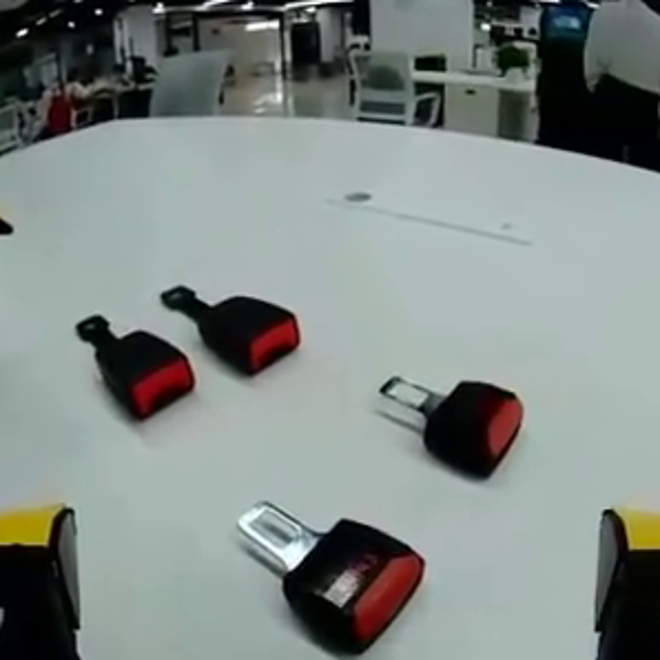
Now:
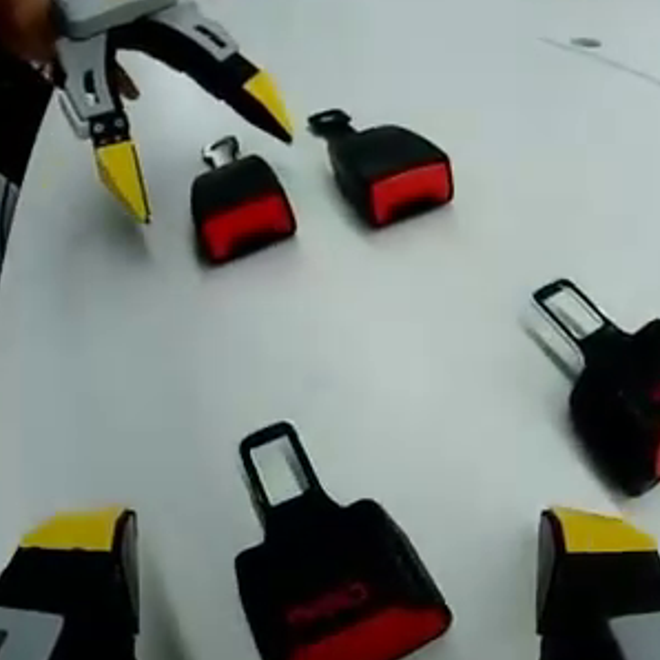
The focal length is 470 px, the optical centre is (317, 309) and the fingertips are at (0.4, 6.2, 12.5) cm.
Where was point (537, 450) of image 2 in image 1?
[414, 473]
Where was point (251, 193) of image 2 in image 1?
[161, 361]
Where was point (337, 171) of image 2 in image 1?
[206, 336]
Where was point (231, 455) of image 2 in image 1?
[227, 539]
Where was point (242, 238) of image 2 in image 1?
[159, 395]
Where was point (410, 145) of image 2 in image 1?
[263, 310]
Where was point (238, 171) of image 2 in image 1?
[138, 346]
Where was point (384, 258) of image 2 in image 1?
[265, 392]
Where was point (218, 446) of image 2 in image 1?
[210, 540]
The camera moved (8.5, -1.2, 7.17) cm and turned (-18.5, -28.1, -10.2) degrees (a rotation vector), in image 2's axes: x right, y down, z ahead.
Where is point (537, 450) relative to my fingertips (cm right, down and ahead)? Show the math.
Same point in image 1: (414, 473)
Lens distortion: too large to triangulate
Estimated depth ~ 13.9 cm
Right of the camera ~ 7.3 cm
Down from the camera ~ 4.7 cm
Offset = (right, down, depth) - fingertips = (7.3, 4.7, 13.9) - (0.4, 6.2, 12.5) = (6.9, -1.5, 1.4) cm
Would closing now pinch that exact spot? no
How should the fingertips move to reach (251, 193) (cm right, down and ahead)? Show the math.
Same point in image 1: (161, 361)
Lens distortion: small
Without the rotation = (161, 361) rotated by (18.5, 28.1, 10.2) degrees = (405, 199)
Disparity in x = 405 - 251 = 154 px
Pixels from centre = 405 - 317 = 88 px
Depth = (focal length * move right - pixels from centre * move ahead) / disparity = (470 * 8.5 - 88 * 7.17) / 154 = (3995 - 630.96) / 154 = 3364.04 / 154 = 21.8 cm
Right of the camera ~ -3.2 cm
Down from the camera ~ -5.6 cm
Offset = (right, down, depth) - fingertips = (-3.2, -5.6, 21.8) - (0.4, 6.2, 12.5) = (-3.6, -11.8, 9.3) cm
Would closing now pinch that exact spot? no
